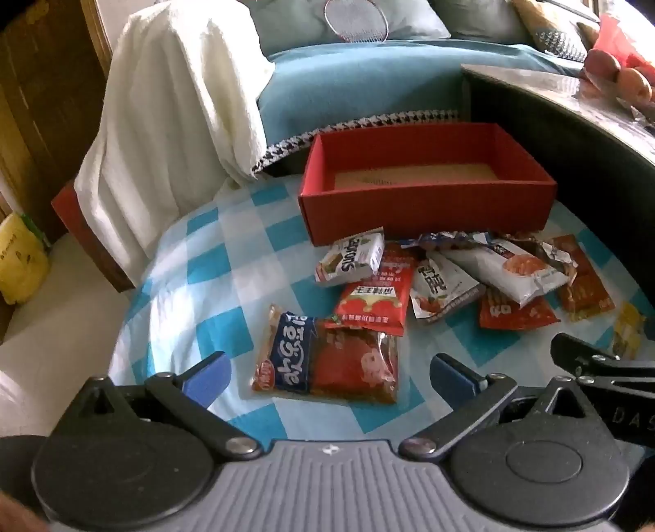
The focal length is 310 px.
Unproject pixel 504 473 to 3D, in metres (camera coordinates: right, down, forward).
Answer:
(0.034, 0.037, 0.042)

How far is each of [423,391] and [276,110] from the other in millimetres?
410

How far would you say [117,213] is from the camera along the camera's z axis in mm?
429

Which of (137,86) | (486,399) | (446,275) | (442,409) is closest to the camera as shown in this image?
(486,399)

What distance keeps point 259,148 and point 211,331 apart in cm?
25.6

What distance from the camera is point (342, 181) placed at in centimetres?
43.3

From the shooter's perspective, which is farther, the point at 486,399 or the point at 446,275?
the point at 446,275

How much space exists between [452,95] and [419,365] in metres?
0.46

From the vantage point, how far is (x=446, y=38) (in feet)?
2.62

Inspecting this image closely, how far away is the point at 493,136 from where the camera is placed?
0.38m

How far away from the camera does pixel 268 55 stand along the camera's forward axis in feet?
2.38

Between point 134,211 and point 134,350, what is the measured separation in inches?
11.32

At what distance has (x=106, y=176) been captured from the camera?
38.2 centimetres

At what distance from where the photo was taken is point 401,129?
1.321 feet

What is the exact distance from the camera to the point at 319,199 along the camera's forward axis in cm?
29.6

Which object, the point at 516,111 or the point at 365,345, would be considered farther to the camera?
the point at 516,111

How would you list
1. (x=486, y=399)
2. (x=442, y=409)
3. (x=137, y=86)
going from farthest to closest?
(x=137, y=86) → (x=442, y=409) → (x=486, y=399)

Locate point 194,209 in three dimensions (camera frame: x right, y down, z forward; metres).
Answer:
(-0.233, -0.123, 0.483)

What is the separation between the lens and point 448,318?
0.776 feet

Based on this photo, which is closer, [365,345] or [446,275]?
[365,345]

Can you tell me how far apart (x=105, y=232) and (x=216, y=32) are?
1.259 ft

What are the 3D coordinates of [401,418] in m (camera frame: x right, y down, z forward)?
(0.051, 0.095, 0.189)

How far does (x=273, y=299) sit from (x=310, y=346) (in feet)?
0.33
